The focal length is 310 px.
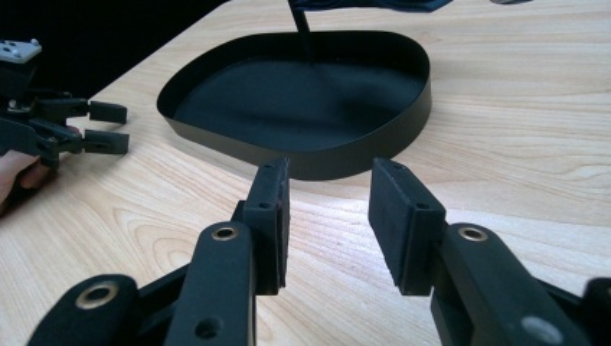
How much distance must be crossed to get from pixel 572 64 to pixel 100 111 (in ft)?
1.529

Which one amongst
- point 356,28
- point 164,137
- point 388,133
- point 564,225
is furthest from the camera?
point 356,28

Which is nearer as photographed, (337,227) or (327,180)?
(337,227)

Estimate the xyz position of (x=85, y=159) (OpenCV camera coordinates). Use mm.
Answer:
(-259, -16, 367)

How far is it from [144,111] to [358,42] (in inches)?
11.21

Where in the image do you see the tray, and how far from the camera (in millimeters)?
(303, 154), 202 millimeters

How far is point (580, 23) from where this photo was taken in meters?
0.246

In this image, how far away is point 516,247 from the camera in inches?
5.92

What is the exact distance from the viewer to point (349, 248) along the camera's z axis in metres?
0.178

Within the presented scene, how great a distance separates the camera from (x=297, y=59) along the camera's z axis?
1.163ft

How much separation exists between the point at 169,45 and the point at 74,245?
43.8 cm

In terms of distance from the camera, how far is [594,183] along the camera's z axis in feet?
0.521

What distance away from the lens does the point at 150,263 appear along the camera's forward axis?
0.220 metres

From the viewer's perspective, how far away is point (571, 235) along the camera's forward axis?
14.6cm

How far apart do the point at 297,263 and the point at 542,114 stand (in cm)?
18.0

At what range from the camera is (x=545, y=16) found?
267 mm

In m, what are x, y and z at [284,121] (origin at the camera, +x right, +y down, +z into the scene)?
(-0.018, -0.046, 0.282)

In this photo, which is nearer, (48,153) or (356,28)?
(48,153)
